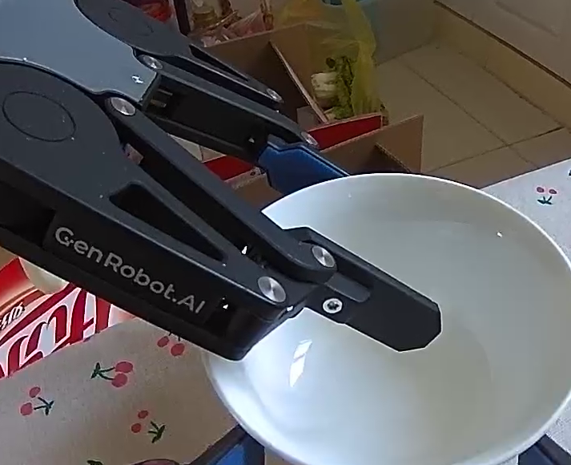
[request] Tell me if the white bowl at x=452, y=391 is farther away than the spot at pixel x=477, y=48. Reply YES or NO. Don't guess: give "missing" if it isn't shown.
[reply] NO.
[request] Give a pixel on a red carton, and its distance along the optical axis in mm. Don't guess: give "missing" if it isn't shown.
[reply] x=13, y=344, 433 mm
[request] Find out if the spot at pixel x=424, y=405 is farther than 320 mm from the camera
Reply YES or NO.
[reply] NO.
